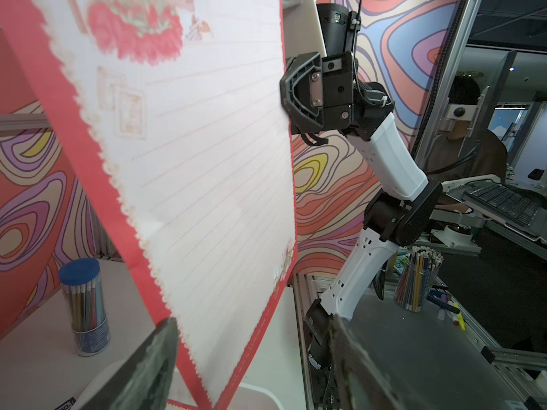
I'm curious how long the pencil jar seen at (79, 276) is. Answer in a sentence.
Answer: The true length of the pencil jar seen at (79, 276), not its pixel size, is 0.215 meters.
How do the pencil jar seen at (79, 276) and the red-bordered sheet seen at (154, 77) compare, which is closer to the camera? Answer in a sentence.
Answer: Of the pencil jar seen at (79, 276) and the red-bordered sheet, the shallower in depth is the red-bordered sheet.
